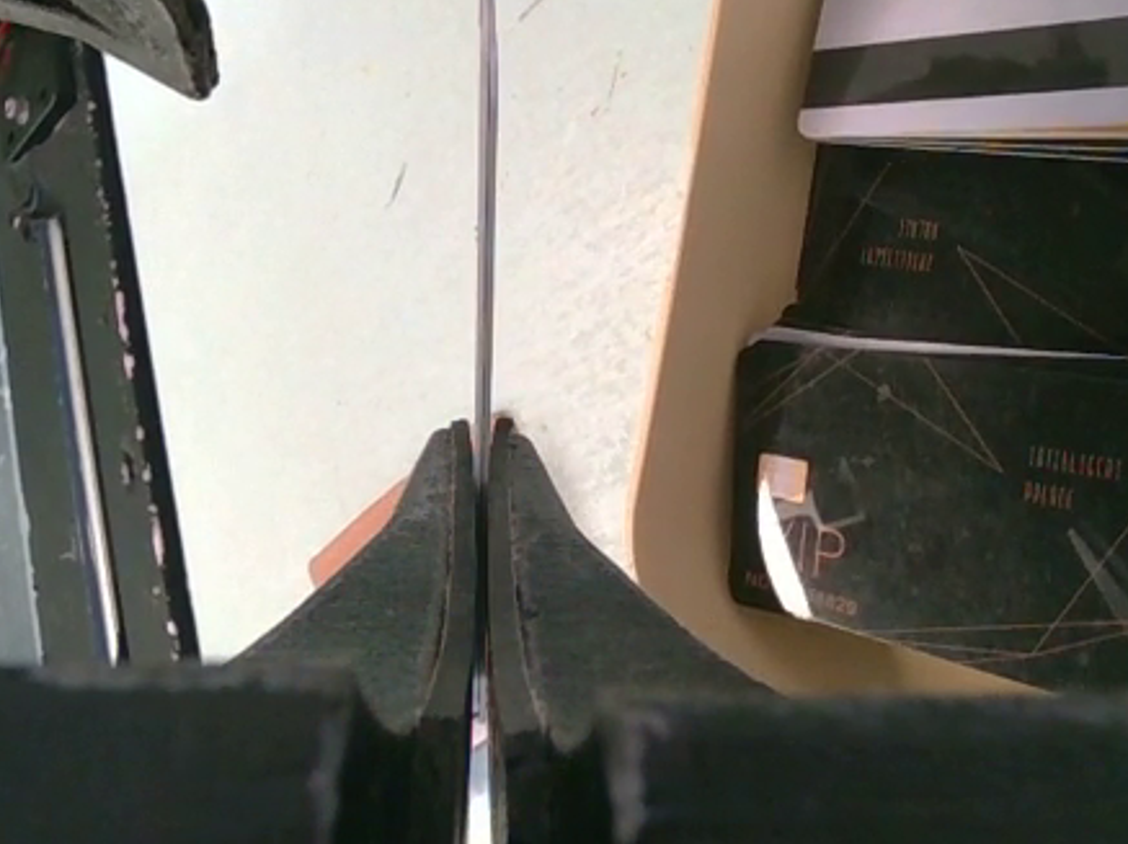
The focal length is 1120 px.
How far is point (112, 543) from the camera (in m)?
0.48
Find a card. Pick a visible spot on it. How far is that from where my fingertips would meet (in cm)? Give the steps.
Where the fingertips would meet: at (482, 454), depth ≈ 14.9 cm
Card: at (974, 489), depth ≈ 19.6 cm
Ahead = object depth - fingertip depth = 19.6 - 14.9 = 4.7 cm
Right of the fingertips ≈ 8.6 cm
Down from the fingertips ≈ 1.2 cm
Distance = sqrt(ahead^2 + right^2 + down^2) = sqrt(4.7^2 + 8.6^2 + 1.2^2) = 9.9 cm
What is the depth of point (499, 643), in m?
0.08
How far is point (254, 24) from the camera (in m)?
0.41
